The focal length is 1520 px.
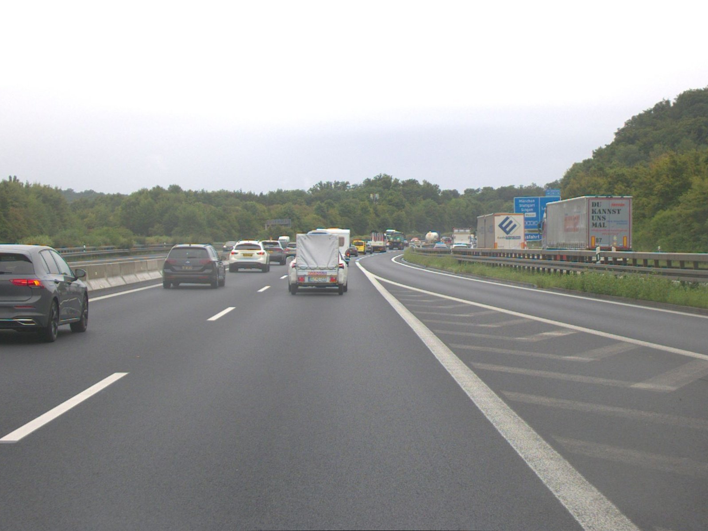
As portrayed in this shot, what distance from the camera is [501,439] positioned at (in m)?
12.0

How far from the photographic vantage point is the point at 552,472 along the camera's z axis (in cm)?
1005

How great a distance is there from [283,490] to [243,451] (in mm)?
1519

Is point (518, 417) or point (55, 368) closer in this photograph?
point (518, 417)

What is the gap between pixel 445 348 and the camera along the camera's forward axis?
2158 cm

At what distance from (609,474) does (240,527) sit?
2882 mm

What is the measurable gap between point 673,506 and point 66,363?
1126 cm

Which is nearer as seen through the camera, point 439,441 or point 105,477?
point 105,477

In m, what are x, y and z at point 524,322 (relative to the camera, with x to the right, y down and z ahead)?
(3.26, 1.08, 28.98)

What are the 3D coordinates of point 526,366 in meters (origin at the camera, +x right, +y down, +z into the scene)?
(2.13, 1.24, 18.78)

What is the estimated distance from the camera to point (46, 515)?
27.7ft

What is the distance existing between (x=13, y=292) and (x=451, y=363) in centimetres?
636

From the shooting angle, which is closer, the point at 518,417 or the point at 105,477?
the point at 105,477

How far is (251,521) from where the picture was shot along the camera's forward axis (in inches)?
326

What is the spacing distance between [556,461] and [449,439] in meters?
1.42

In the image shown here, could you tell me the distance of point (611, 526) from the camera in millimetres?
8210

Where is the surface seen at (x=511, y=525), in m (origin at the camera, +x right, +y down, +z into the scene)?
(0.84, 1.38, 8.07)

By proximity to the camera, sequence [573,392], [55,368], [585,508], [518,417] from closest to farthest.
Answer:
[585,508]
[518,417]
[573,392]
[55,368]

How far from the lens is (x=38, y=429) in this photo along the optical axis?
12.2m

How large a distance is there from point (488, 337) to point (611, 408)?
10.7m

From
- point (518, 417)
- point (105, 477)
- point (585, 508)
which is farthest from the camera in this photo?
point (518, 417)

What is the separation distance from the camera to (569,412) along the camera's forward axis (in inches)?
534

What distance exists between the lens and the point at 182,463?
10.5 metres
